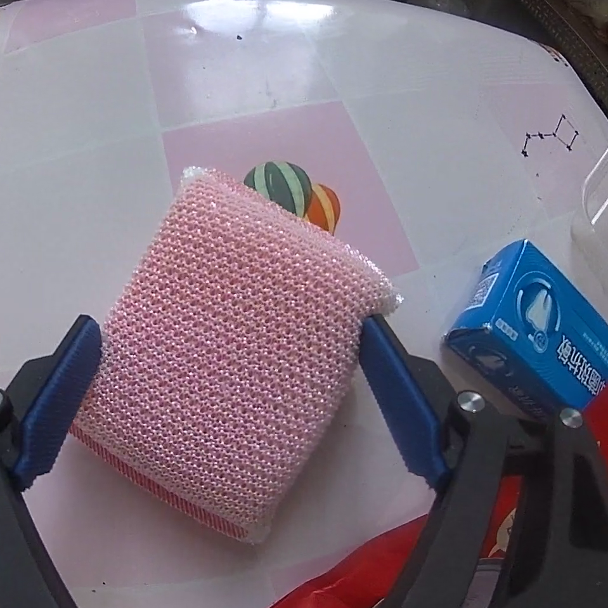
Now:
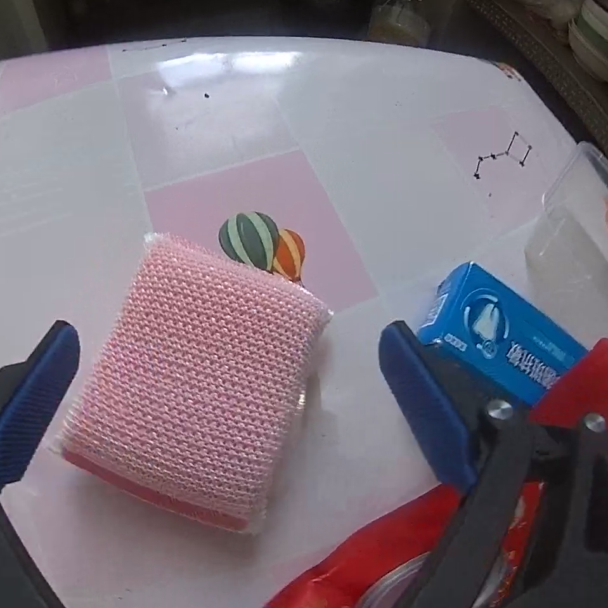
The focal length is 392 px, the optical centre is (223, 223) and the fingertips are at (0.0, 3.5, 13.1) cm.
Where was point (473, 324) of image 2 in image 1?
[526, 311]
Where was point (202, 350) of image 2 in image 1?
[229, 328]
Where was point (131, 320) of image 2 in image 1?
[150, 276]
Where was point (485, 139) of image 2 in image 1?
[533, 117]
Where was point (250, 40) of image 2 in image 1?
out of view
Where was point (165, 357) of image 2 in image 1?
[183, 330]
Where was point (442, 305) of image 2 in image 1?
[492, 286]
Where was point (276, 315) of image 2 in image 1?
[324, 284]
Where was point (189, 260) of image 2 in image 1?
[231, 207]
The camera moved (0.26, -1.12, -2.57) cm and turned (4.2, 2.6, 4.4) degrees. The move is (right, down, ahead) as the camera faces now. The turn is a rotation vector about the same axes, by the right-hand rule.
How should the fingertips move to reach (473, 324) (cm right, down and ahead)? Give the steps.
Same point in image 1: (526, 311)
Lens distortion: too large to triangulate
Estimated depth ≈ 14.0 cm
Right of the camera ≈ 10.8 cm
Down from the camera ≈ 4.3 cm
From the fingertips = (right, down, depth) − fingertips = (10.8, 4.3, 14.0) − (0.0, 3.5, 13.1) = (10.8, 0.8, 0.9) cm
Between the fingers? no
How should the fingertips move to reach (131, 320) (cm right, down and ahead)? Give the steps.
Same point in image 1: (150, 276)
Lens distortion: too large to triangulate
Estimated depth ≈ 14.3 cm
Right of the camera ≈ -3.5 cm
Down from the camera ≈ 3.7 cm
From the fingertips = (right, down, depth) − fingertips = (-3.5, 3.7, 14.3) − (0.0, 3.5, 13.1) = (-3.5, 0.2, 1.2) cm
Between the fingers? maybe
